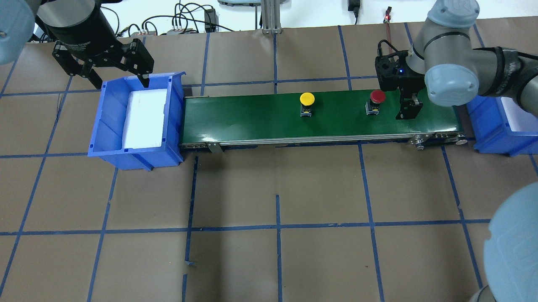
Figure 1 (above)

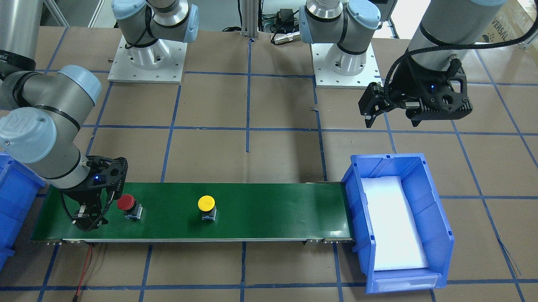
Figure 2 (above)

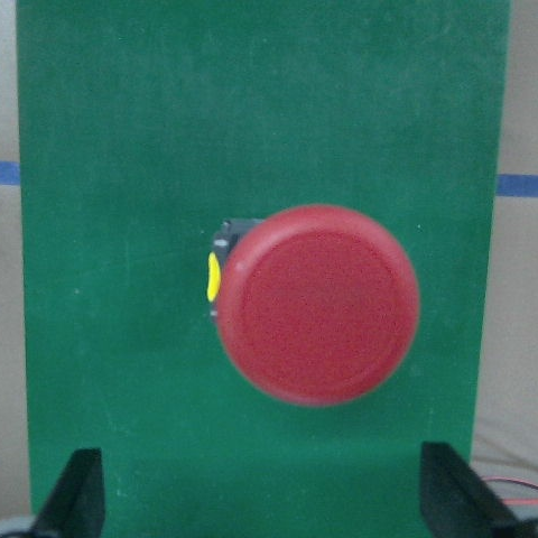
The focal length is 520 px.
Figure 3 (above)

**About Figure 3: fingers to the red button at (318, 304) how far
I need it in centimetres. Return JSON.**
{"estimate_cm": 5.5}

